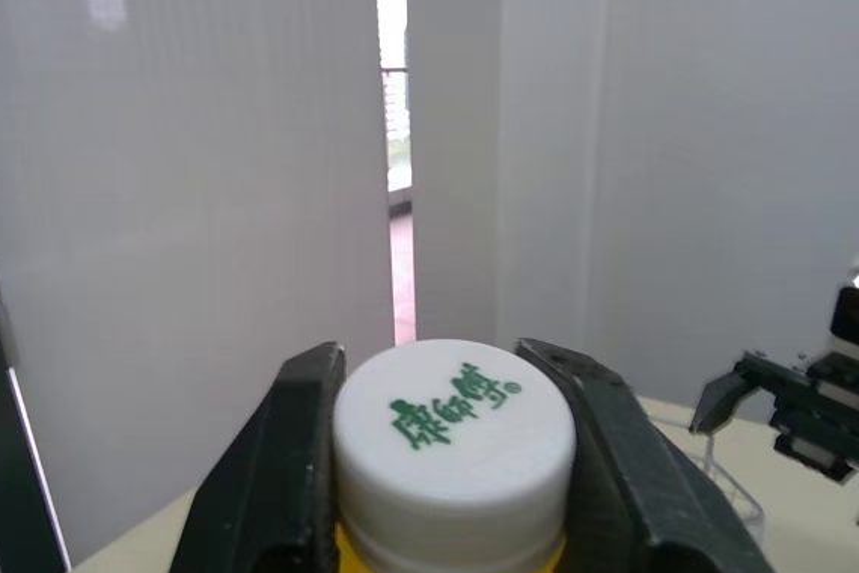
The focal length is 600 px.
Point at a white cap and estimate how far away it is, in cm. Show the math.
Position in the image: (455, 435)
Edge pixels: (336, 470), (570, 470)
Size in pixels = 570 − 336 = 234 px
Actual size ≈ 2.7 cm
Distance from the camera = focal length × actual size ÷ size in pixels = 600 × 2.7 ÷ 234 = 6.9 cm
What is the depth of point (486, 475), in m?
0.066
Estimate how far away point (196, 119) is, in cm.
79.0
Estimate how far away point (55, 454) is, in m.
0.726
